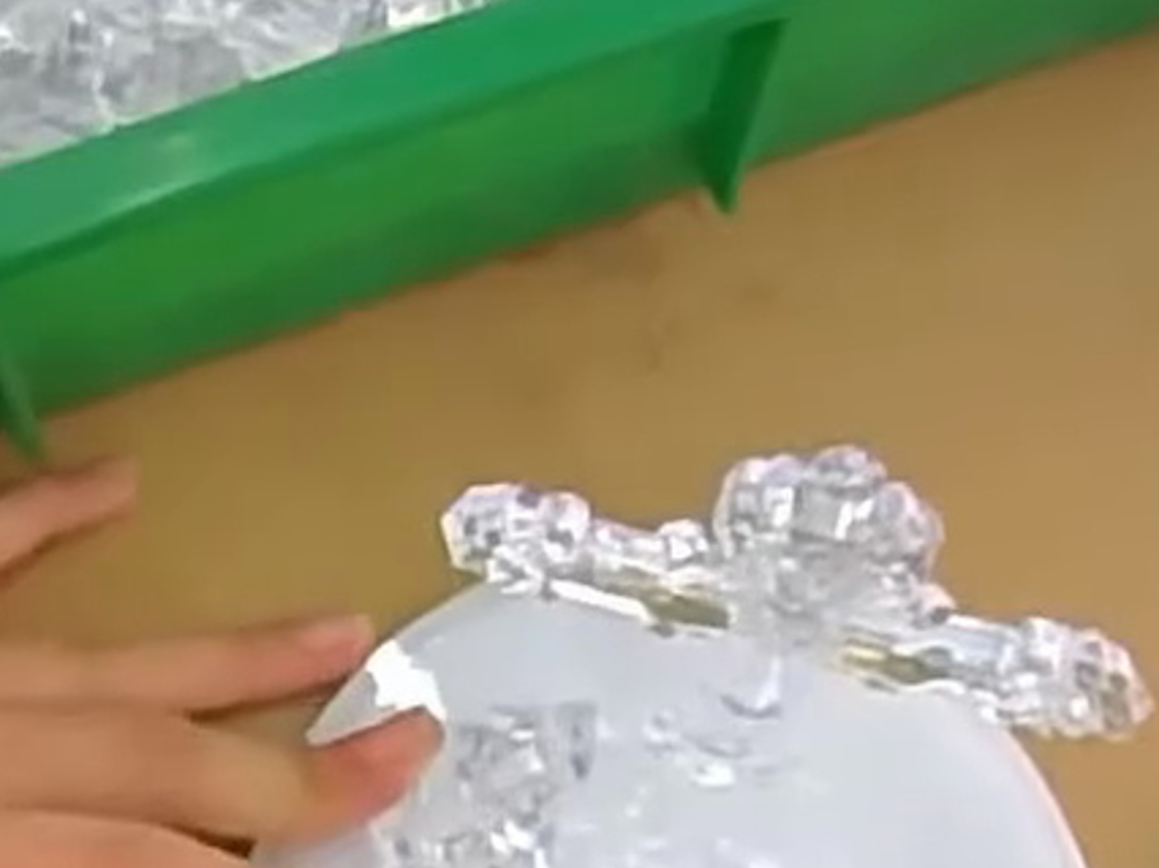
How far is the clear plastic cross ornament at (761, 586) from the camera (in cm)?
26.1
